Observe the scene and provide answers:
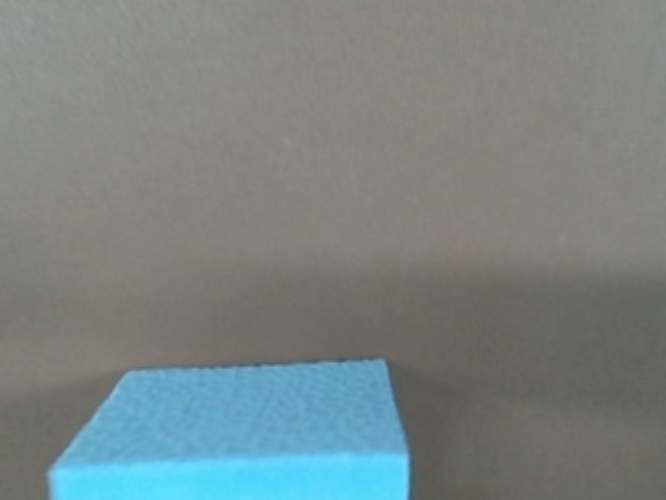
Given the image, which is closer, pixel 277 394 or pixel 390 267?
pixel 277 394

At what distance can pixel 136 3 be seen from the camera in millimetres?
175

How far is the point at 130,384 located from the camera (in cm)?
17.5

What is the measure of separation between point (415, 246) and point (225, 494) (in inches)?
3.02

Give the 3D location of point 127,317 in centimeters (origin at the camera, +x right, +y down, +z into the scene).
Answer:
(-4.7, 1.6, 18.3)

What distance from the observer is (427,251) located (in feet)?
0.60

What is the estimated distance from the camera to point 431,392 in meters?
0.19

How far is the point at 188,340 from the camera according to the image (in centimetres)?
18.3

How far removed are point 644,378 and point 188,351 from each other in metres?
0.10

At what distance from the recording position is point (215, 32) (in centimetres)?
17.6

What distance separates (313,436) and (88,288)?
7.3 cm

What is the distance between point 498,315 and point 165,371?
77 mm

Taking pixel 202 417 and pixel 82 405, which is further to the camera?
pixel 82 405

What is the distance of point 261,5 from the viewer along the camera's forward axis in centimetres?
17.5

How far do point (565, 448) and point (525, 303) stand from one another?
0.04 m

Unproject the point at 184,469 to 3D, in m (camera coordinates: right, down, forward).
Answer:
(-0.024, 0.035, 0.126)

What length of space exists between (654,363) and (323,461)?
0.10 meters

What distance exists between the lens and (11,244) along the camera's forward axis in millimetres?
180

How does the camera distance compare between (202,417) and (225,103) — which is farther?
(225,103)

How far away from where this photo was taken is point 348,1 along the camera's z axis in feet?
0.58

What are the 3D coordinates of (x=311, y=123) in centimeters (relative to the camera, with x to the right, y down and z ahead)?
(-0.5, -2.7, 17.8)
